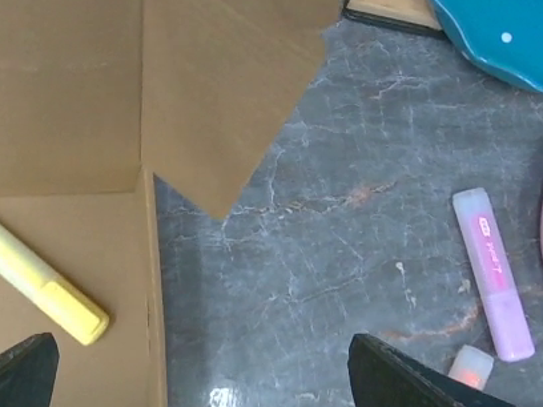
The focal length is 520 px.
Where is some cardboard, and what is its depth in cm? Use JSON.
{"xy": [25, 85], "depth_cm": 20.6}
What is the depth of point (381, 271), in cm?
35.5
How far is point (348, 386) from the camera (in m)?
0.347
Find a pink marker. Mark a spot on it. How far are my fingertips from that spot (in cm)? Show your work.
Where the fingertips would meet: pixel (201, 346), depth ≈ 14.9 cm
Pink marker: pixel (493, 273), depth ≈ 34.3 cm
Ahead = object depth − fingertip depth = 34.3 − 14.9 = 19.4 cm
Right of the fingertips ≈ 19.1 cm
Down from the fingertips ≈ -2.1 cm
Straight-line distance = √(ahead² + right² + down²) = √(19.4² + 19.1² + (-2.1)²) = 27.3 cm
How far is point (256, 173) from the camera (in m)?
0.355
